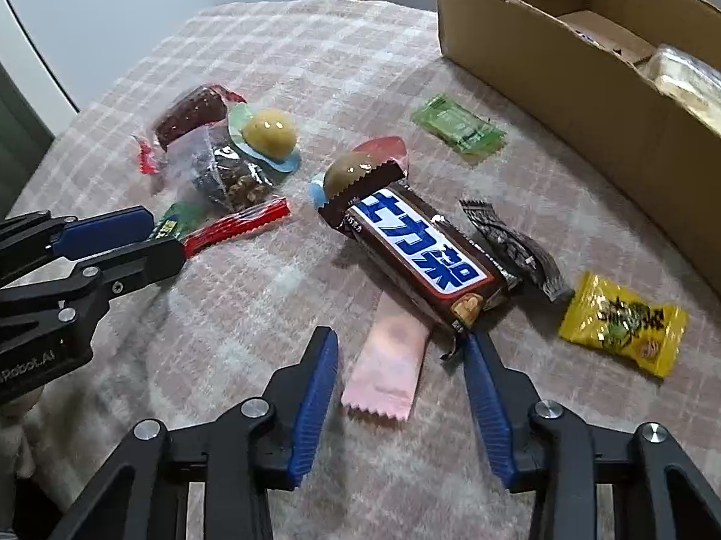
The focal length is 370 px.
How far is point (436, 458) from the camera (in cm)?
10.5
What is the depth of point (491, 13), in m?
0.147
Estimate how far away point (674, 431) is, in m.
0.095
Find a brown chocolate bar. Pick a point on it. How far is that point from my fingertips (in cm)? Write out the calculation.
Where the fingertips would meet: pixel (399, 346), depth ≈ 12.9 cm
Brown chocolate bar: pixel (452, 281), depth ≈ 11.7 cm
Ahead = object depth − fingertip depth = 11.7 − 12.9 = -1.2 cm
Right of the fingertips ≈ 1.7 cm
Down from the fingertips ≈ -2.5 cm
Distance = √(ahead² + right² + down²) = √((-1.2)² + 1.7² + (-2.5)²) = 3.3 cm
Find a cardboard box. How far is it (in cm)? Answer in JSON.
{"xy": [515, 14], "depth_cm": 13.4}
